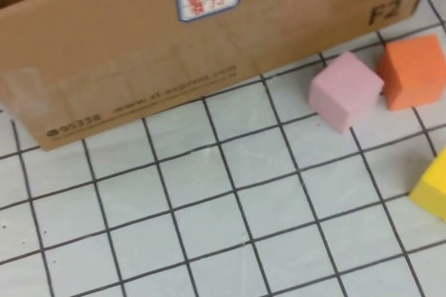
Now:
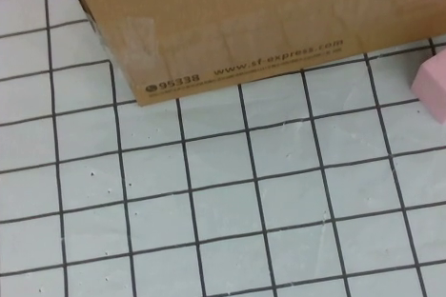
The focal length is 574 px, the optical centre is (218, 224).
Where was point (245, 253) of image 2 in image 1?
[170, 286]
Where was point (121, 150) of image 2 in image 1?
[31, 199]
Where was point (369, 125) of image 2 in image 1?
[274, 143]
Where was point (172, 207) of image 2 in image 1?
[90, 250]
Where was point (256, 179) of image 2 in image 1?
[172, 210]
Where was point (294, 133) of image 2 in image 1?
[204, 160]
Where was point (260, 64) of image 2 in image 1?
[159, 96]
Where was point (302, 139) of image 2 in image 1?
[212, 165]
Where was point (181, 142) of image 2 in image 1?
[92, 182]
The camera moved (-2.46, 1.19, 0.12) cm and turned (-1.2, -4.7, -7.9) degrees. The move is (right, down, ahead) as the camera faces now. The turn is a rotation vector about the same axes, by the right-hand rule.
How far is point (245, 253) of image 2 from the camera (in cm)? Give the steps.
In image 1: (170, 286)
Lens distortion: small
Without the rotation = (170, 286) rotated by (1.2, 4.7, 7.9) degrees = (210, 270)
Disparity in x = 210 - 245 = -35 px
Pixels from centre = 210 - 218 = -8 px
Depth = (focal length * move right - pixels from centre * move ahead) / disparity = (574 * (-2.46) - (-8) * 0.12) / (-35) = (-1412.04 - (-0.96)) / (-35) = -1411.08 / (-35) = 40.3 cm
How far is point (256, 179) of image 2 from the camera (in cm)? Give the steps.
In image 1: (172, 210)
Lens distortion: small
Without the rotation = (172, 210) rotated by (1.2, 4.7, 7.9) degrees = (222, 195)
Disparity in x = 222 - 256 = -34 px
Pixels from centre = 222 - 218 = 4 px
Depth = (focal length * move right - pixels from centre * move ahead) / disparity = (574 * (-2.46) - 4 * 0.12) / (-34) = (-1412.04 - 0.48) / (-34) = -1412.52 / (-34) = 41.5 cm
